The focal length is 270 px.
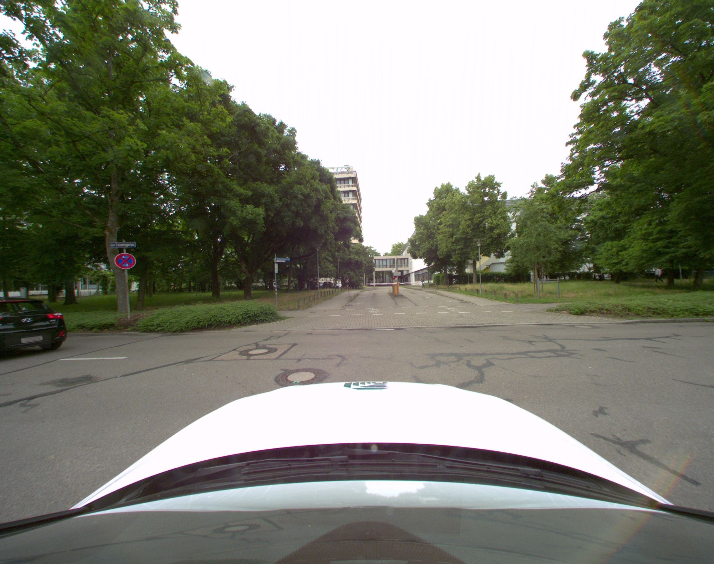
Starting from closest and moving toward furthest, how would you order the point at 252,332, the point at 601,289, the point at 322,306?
the point at 252,332 < the point at 322,306 < the point at 601,289

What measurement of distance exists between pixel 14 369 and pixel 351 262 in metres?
37.5

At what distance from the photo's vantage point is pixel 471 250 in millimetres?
27719

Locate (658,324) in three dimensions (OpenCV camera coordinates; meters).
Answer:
(9.60, 1.41, 8.66)

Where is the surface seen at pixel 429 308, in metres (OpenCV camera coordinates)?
(3.45, 1.43, 13.62)

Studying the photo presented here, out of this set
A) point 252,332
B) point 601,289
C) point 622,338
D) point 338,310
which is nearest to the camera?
point 622,338

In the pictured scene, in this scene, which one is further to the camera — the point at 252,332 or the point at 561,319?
the point at 561,319

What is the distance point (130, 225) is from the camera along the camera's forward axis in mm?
14459

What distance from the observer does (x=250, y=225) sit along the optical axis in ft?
44.3

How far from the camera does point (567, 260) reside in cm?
2693

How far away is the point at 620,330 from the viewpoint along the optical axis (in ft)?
25.6

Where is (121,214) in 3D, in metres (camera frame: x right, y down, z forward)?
(-10.08, -2.72, 11.19)

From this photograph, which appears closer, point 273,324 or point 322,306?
point 273,324

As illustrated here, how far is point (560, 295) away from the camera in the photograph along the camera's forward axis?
16197mm

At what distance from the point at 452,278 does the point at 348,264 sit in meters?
17.1

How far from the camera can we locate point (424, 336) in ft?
24.7

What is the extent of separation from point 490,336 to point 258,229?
37.9ft

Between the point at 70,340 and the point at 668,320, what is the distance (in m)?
18.5

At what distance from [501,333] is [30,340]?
38.4 feet

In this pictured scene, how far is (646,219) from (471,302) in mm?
14069

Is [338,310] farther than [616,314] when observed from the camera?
Yes

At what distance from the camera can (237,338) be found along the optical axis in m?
8.20

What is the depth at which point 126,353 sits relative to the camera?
6.47 metres
